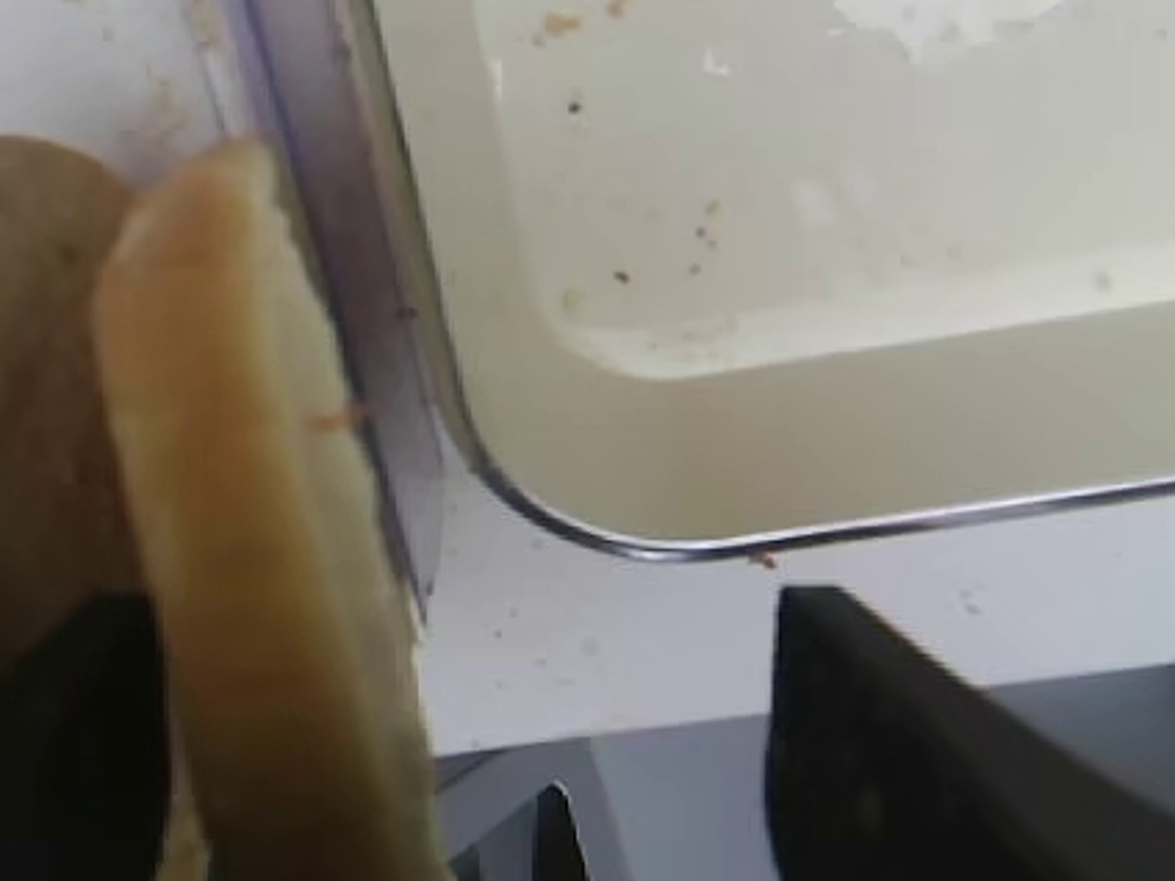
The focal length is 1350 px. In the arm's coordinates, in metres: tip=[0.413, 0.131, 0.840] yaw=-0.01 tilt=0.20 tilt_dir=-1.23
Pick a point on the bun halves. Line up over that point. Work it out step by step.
Bun halves: pixel (245, 663)
Going straight down, the gripper lands at: (472, 689)
Offset right in the picture ≈ -0.017 m
Offset up in the picture ≈ 0.027 m
Picture right, in the arm's axes = (cos(yaw), sin(yaw)) = (cos(-0.01), sin(-0.01)) = (1.000, -0.010)
Picture up, in the arm's axes = (-sin(yaw), cos(yaw)) = (0.010, 1.000)
Move = offset right × picture right + offset up × picture up = -0.017 × (1.000, -0.010) + 0.027 × (0.010, 1.000) = (-0.017, 0.027) m
New position = tip + move = (0.413, 0.131) + (-0.017, 0.027) = (0.396, 0.158) m
Distance to move = √((-0.017)² + 0.027²) = 0.032 m
Lined up before moving (within 0.02 m)? 0.032 ≥ 0.02, so no
